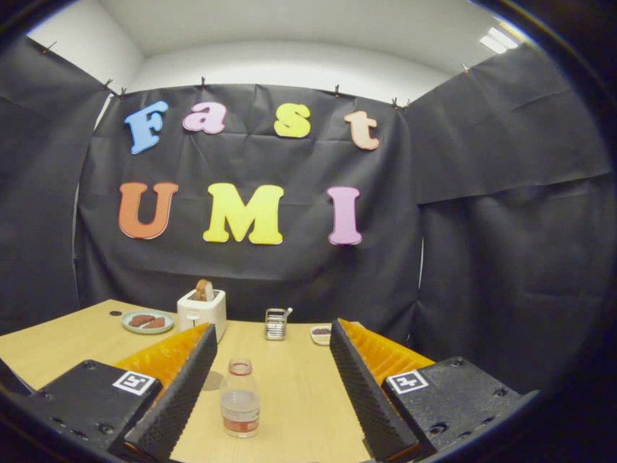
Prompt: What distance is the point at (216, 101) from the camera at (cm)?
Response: around 108.8 cm

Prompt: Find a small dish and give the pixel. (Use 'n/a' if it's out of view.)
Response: (320, 335)

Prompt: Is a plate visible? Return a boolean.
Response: true

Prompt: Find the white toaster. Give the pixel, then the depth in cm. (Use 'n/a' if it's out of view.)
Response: (200, 311), 59.2 cm

